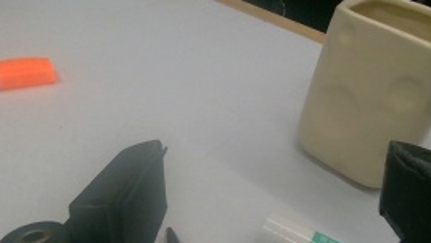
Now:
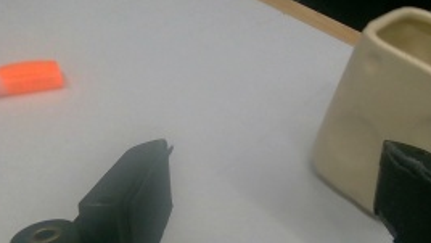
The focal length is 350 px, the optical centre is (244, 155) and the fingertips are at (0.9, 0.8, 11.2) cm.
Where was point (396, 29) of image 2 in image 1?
[367, 10]
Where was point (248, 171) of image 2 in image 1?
[238, 151]
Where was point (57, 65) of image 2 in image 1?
[49, 62]
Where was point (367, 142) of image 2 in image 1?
[348, 111]
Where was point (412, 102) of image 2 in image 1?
[386, 65]
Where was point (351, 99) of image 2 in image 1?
[331, 71]
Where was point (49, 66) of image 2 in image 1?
[42, 63]
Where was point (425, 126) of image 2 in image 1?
[399, 87]
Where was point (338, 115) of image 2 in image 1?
[320, 87]
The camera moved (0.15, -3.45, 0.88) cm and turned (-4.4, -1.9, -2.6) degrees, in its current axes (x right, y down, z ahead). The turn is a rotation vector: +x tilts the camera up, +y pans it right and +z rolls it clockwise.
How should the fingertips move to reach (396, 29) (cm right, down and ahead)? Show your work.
In image 1: (367, 10)
Lens distortion: small
With the camera's turn undone = (367, 10) rotated by (4.4, 1.9, 2.6) degrees = (392, -18)
Disparity in y = -18 - 29 = -47 px
Pixels from centre = -18 - 155 = -173 px
Depth = (focal length · move down - pixels from centre · move ahead) / disparity = (350 · (-3.45) - (-173) · 0.88) / (-47) = (-1207.5 - (-152.24)) / (-47) = -1055.26 / (-47) = 22.5 cm
Right of the camera = (x - centre x) · depth / focal length = (396 - 244) · 22.5 / 350 = 9.8 cm
Down from the camera = (y - centre y) · depth / focal length = (29 - 155) · 22.5 / 350 = -8.1 cm
From the fingertips = (right, down, depth) - fingertips = (9.8, -8.1, 22.5) - (0.9, 0.8, 11.2) = (8.9, -8.9, 11.3) cm
Between the fingers? no
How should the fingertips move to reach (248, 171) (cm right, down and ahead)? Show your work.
In image 1: (238, 151)
Lens distortion: small
With the camera's turn undone = (238, 151) rotated by (4.4, 1.9, 2.6) degrees = (250, 124)
Disparity in y = 124 - 171 = -47 px
Pixels from centre = 124 - 155 = -31 px
Depth = (focal length · move down - pixels from centre · move ahead) / disparity = (350 · (-3.45) - (-31) · 0.88) / (-47) = (-1207.5 - (-27.28)) / (-47) = -1180.22 / (-47) = 25.1 cm
Right of the camera = (x - centre x) · depth / focal length = (248 - 244) · 25.1 / 350 = 0.3 cm
Down from the camera = (y - centre y) · depth / focal length = (171 - 155) · 25.1 / 350 = 1.1 cm
From the fingertips = (right, down, depth) - fingertips = (0.3, 1.1, 25.1) - (0.9, 0.8, 11.2) = (-0.6, 0.3, 13.9) cm
Between the fingers? no
